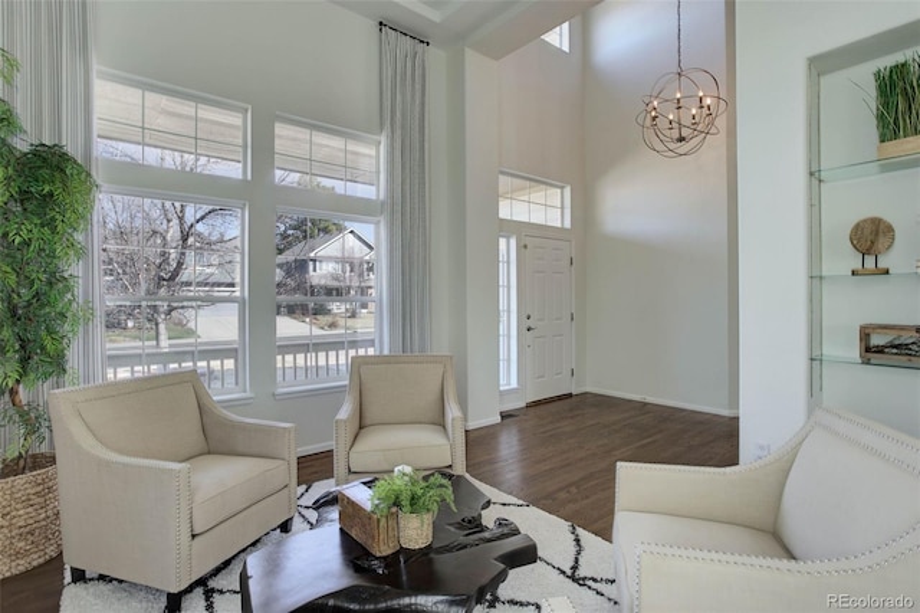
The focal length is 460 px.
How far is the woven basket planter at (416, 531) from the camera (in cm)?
158.7
